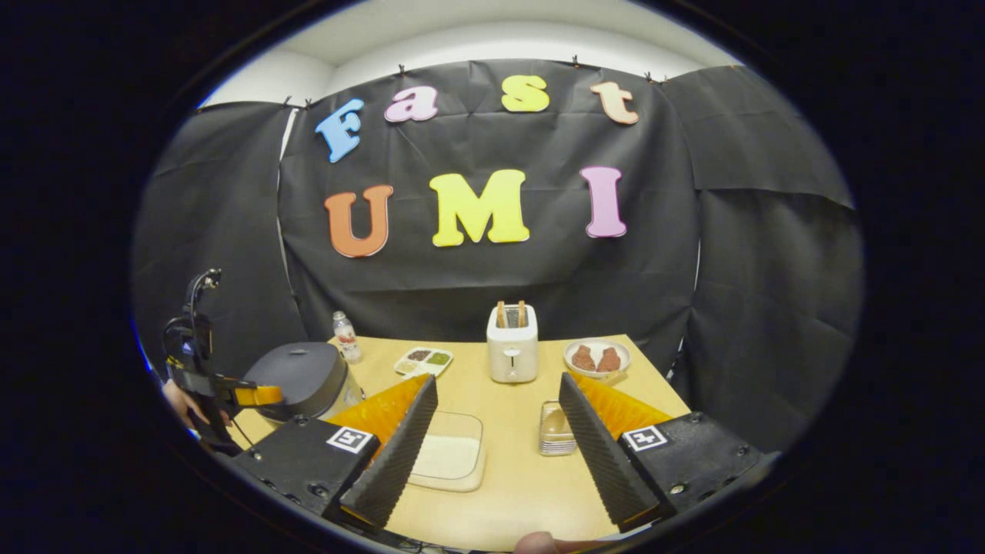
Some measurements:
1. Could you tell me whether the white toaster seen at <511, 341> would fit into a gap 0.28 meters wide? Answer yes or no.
yes
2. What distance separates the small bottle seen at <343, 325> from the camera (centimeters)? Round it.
64 centimeters
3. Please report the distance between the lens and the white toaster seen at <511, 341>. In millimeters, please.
557 millimeters
